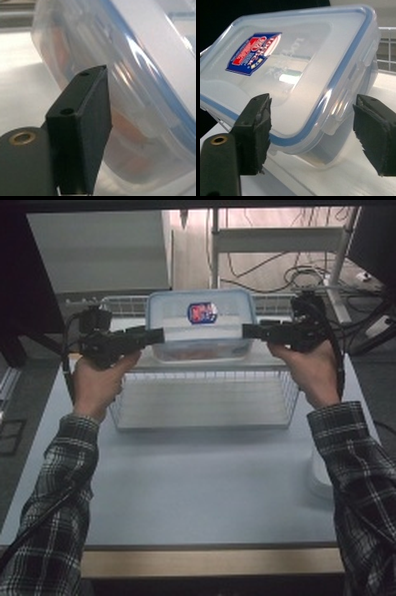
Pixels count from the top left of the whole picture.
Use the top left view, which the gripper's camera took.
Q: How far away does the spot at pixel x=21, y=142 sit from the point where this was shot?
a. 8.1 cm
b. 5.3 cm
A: a
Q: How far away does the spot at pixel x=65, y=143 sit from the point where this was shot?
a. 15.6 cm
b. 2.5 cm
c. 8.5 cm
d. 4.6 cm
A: c
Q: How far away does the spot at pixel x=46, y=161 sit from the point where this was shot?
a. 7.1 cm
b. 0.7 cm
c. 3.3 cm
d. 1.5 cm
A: a
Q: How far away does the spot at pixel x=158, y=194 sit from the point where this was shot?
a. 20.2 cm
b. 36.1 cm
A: b
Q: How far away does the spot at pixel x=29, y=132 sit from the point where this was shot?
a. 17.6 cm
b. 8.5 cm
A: b
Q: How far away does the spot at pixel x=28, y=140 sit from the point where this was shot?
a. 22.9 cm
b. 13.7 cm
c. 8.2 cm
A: c
